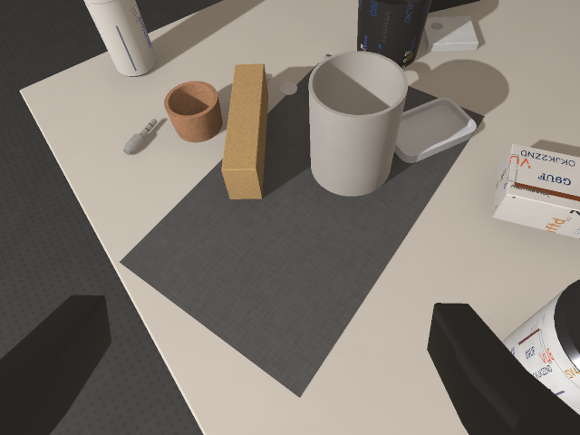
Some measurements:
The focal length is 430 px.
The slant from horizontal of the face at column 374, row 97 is 90 degrees.
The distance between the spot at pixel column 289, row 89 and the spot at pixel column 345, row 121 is 195 mm.
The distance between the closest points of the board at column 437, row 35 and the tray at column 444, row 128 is 96 mm.
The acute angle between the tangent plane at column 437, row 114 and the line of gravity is 90 degrees.
